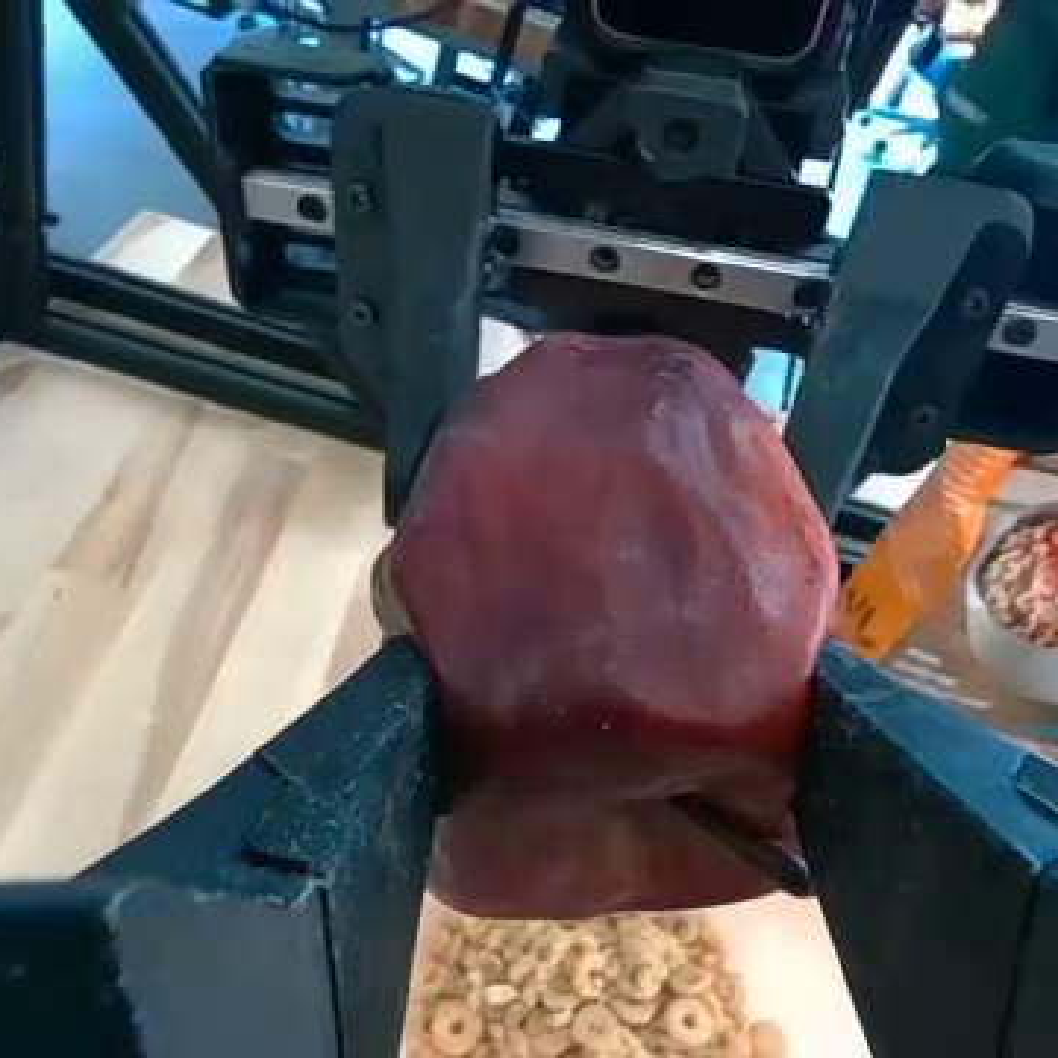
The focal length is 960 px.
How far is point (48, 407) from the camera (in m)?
0.520
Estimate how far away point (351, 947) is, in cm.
6.5
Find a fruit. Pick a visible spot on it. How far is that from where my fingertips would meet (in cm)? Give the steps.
Where the fingertips would meet: at (640, 691), depth ≈ 10.9 cm
Fruit: at (609, 548), depth ≈ 9.4 cm
Forward = object depth - fingertip depth = 9.4 - 10.9 = -1.5 cm
Right of the fingertips ≈ -0.4 cm
Down from the fingertips ≈ -1.7 cm
Total distance = √(forward² + right² + down²) = √((-1.5)² + (-0.4)² + (-1.7)²) = 2.3 cm
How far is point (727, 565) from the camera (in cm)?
9.3
